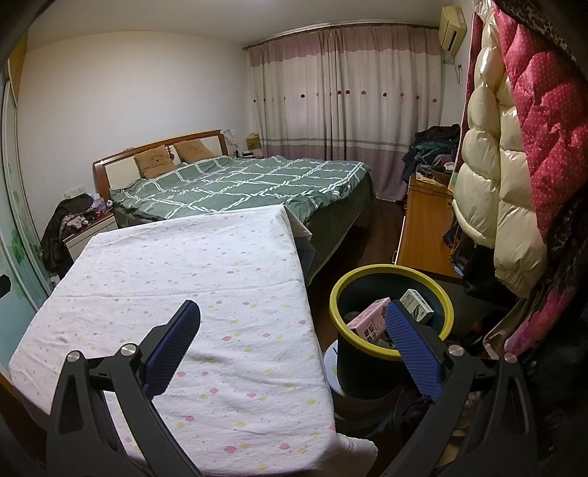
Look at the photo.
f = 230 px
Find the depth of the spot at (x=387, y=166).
That's 263.4 cm.
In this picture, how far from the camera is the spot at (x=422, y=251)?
71.6 cm, roughly.
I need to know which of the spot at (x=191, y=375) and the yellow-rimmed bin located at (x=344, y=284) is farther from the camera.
The yellow-rimmed bin located at (x=344, y=284) is the farther one.
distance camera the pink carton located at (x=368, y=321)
37.2 cm from the camera.
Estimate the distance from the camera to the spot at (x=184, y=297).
That's 32.9 cm.
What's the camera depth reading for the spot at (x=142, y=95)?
I'd estimate 179.8 cm.
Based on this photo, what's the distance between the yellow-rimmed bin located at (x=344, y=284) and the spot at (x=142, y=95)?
approx 293.4 cm
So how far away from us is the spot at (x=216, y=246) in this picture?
47.2 cm.
